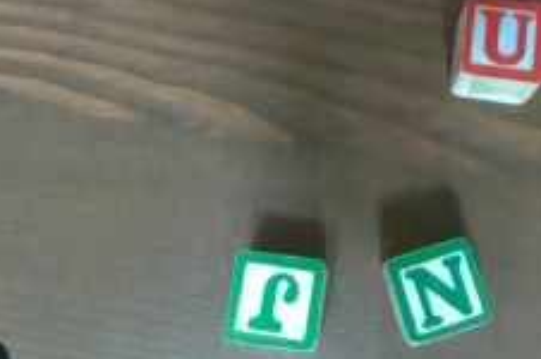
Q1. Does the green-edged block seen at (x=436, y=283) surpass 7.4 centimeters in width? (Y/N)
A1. N

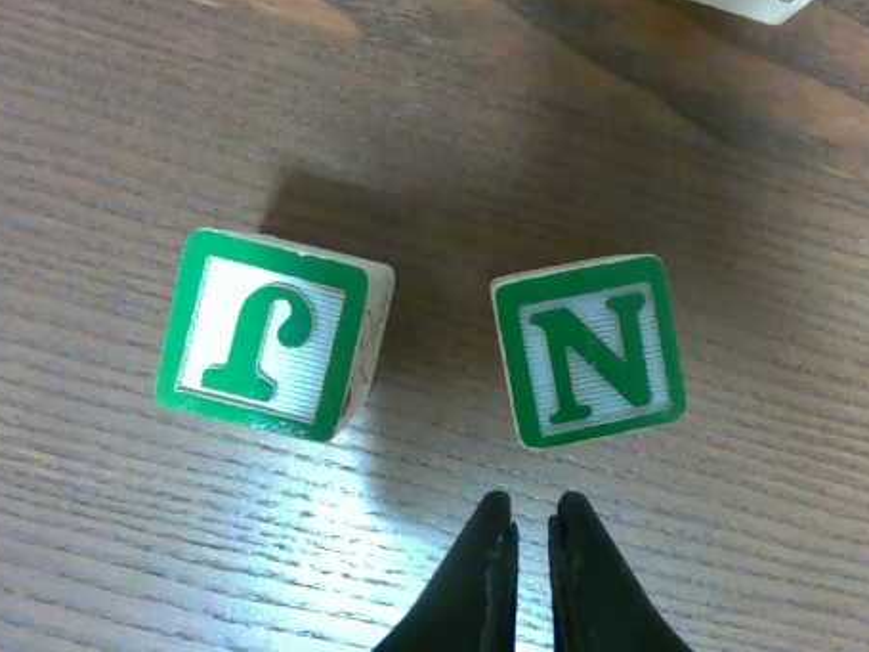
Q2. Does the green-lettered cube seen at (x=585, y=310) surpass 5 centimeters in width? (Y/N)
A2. N

